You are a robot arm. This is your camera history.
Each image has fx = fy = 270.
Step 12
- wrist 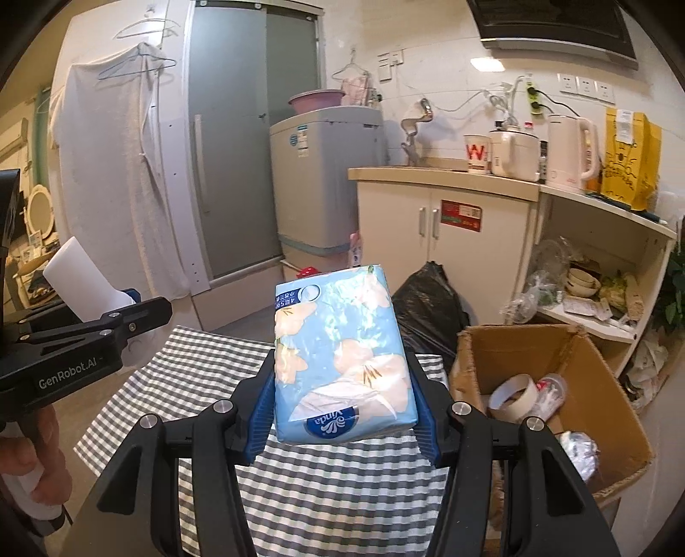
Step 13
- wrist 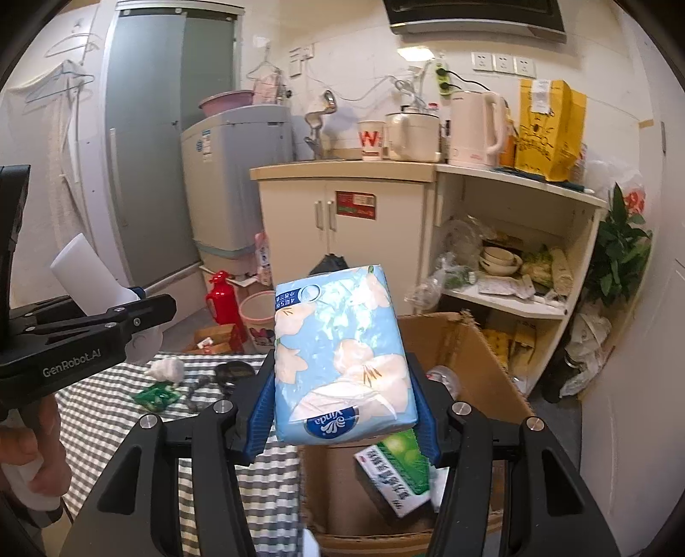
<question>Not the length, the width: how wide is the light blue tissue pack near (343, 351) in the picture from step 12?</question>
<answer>50 millimetres</answer>
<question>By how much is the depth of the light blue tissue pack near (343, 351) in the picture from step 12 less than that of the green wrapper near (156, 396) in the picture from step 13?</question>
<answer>222 millimetres</answer>
